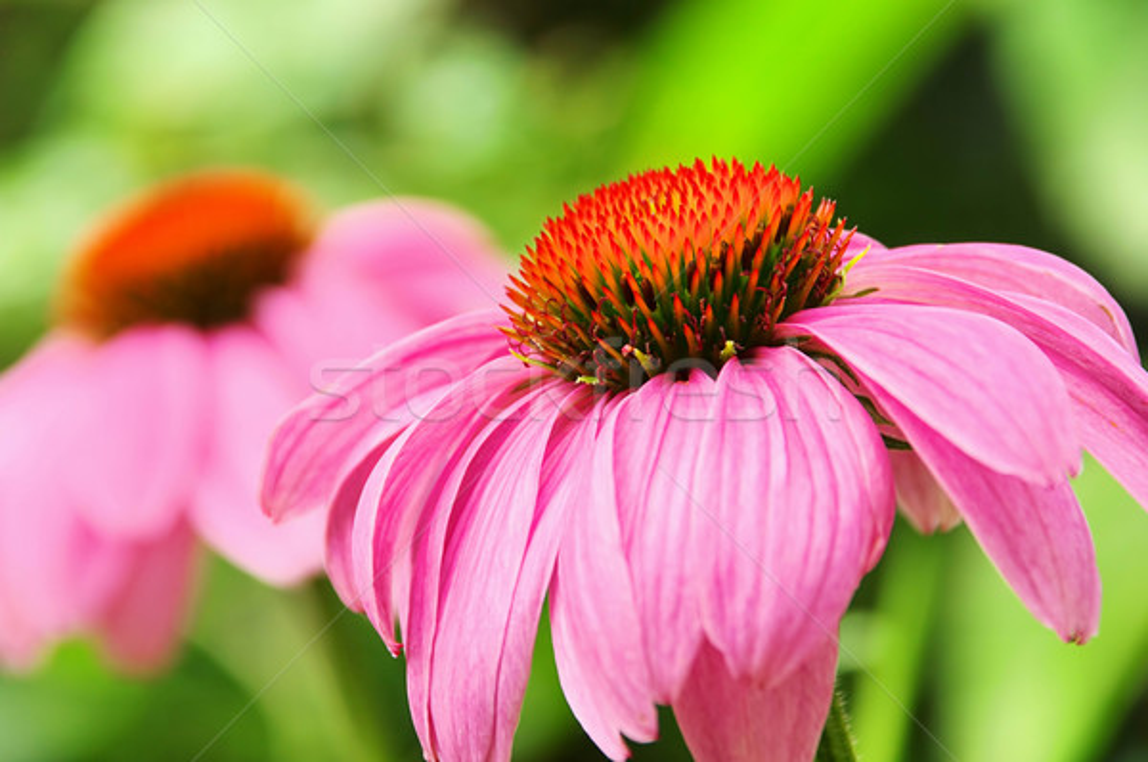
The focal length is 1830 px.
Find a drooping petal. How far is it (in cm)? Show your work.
Location: (785, 508)
Endpoints: (773, 680), (796, 351)
Span in the image = √((796 - 773)² + (680 - 351)²) = 330 px
Real span ≈ 2.8 cm
Distance from the camera = focal length × real span / span in the image = 1830 × 2.8 / 330 = 15.5 cm
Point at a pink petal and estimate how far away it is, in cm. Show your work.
Location: (666, 517)
Endpoints: (662, 376), (670, 701)
Span in the image = √((670 - 662)² + (701 - 376)²) = 325 px
Real span ≈ 2.8 cm
Distance from the camera = focal length × real span / span in the image = 1830 × 2.8 / 325 = 15.8 cm
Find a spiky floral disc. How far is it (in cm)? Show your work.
Location: (672, 270)
Endpoints: (511, 320), (840, 221)
Span in the image = √((840 - 511)² + (320 - 221)²) = 344 px
Real span ≈ 3.7 cm
Distance from the camera = focal length × real span / span in the image = 1830 × 3.7 / 344 = 19.7 cm
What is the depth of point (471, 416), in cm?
19.5
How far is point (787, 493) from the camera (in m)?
0.154
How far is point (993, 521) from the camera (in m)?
0.158
